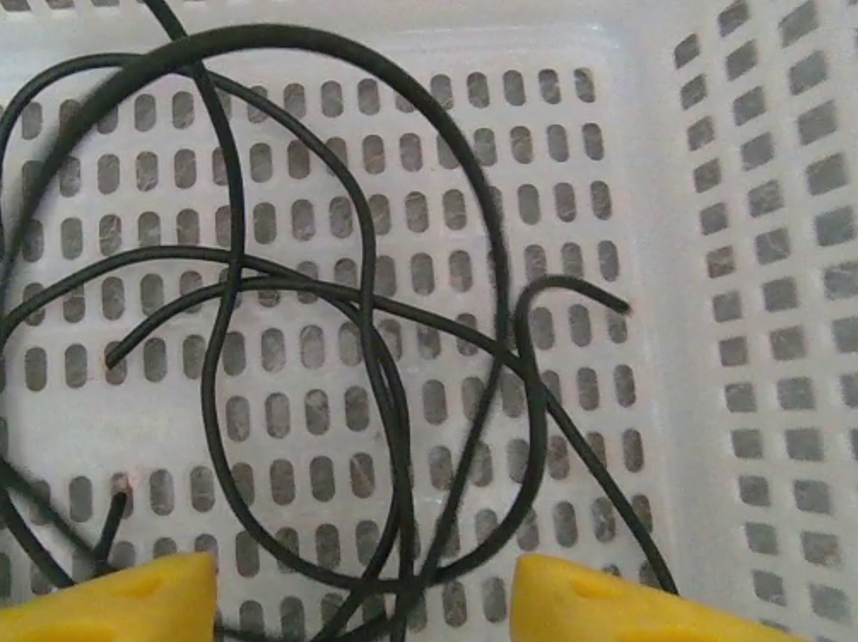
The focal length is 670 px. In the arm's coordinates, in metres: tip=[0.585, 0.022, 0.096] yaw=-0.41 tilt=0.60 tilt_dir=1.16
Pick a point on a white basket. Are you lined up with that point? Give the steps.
White basket: at (679, 106)
Spot straight below the gripper: (369, 526)
Gap right in the picture: about 0.074 m
Gap up in the picture: about 0.098 m
Picture right, in the arm's axes = (cos(yaw), sin(yaw)) = (cos(-0.41), sin(-0.41)) = (0.917, -0.399)
Picture up, in the arm's axes = (-sin(yaw), cos(yaw)) = (0.399, 0.917)
Move = gap right * picture right + gap up * picture up = 0.074 * (0.917, -0.399) + 0.098 * (0.399, 0.917) = (0.107, 0.060) m
New position = tip + move = (0.585, 0.022) + (0.107, 0.060) = (0.692, 0.082) m
Length of the move = sqrt(0.107^2 + 0.060^2) = 0.123 m
Lined up (within 0.02 m)? 0.123 >= 0.02, so no
